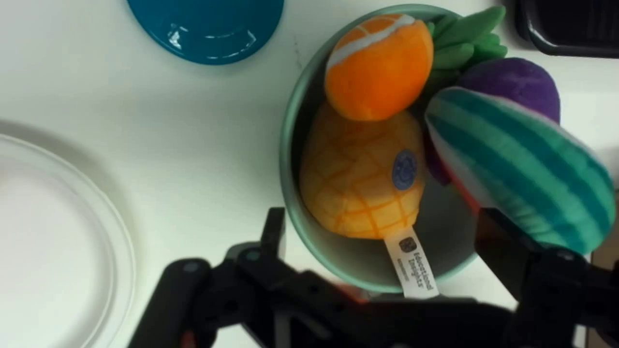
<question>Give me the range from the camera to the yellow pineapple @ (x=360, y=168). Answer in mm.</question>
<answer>183</answer>
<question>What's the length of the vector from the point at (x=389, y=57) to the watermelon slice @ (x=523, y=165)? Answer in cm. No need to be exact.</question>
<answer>7</answer>
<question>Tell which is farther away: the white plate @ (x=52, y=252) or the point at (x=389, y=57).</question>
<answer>white plate @ (x=52, y=252)</answer>
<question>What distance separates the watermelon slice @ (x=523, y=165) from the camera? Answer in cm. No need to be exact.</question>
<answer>15</answer>
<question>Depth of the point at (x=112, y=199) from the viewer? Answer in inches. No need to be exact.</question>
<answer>9</answer>
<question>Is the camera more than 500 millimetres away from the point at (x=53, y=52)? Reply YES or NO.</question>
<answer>NO</answer>
